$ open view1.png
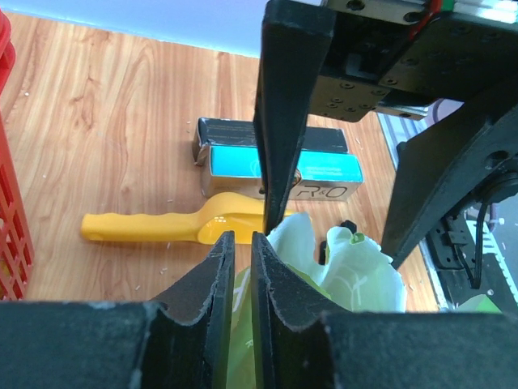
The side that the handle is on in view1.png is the left.
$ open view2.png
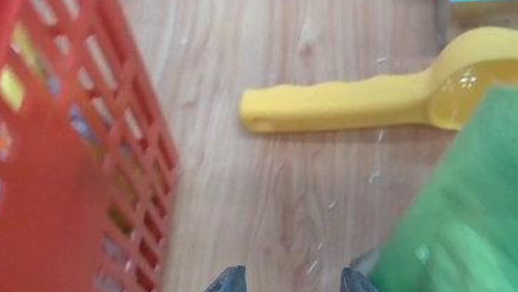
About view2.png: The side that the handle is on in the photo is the right.
